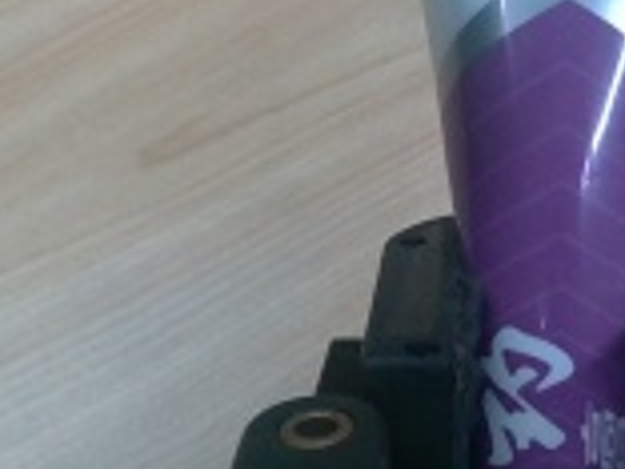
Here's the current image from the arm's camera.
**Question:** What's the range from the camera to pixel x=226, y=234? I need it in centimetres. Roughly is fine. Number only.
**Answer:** 22

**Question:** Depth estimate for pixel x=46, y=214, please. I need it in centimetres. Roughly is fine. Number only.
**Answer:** 23

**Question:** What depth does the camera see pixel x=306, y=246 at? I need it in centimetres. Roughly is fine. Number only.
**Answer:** 22

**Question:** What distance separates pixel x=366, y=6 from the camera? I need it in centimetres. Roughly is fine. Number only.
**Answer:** 24

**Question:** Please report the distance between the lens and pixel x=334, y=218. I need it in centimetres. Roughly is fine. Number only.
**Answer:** 22

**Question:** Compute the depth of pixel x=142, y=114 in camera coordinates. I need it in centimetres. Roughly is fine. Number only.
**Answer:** 24

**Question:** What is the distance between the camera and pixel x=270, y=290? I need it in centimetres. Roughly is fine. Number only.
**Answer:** 21

